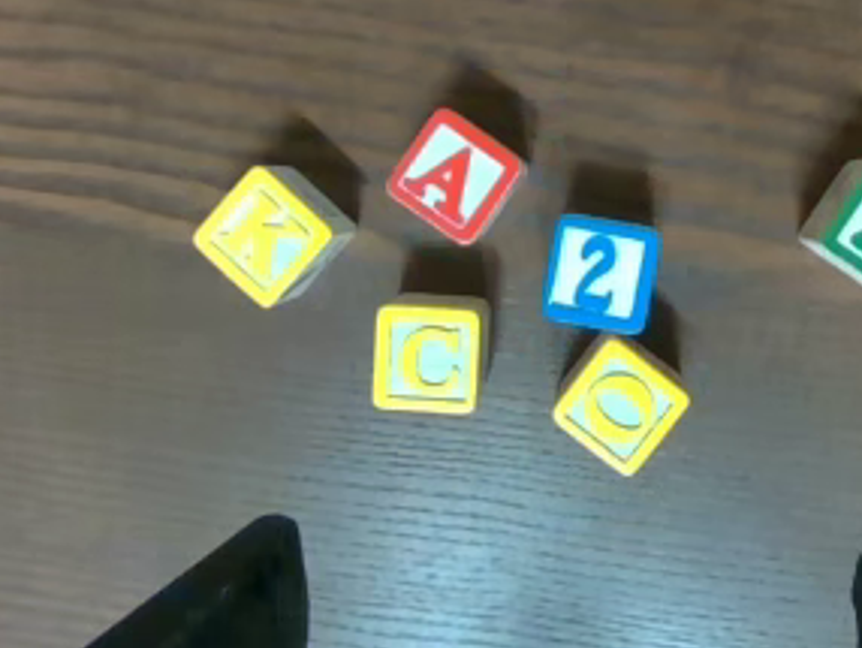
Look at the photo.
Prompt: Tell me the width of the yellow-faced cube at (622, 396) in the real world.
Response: 3 cm

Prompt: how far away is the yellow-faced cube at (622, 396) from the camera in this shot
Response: The yellow-faced cube at (622, 396) sits about 28 cm away.

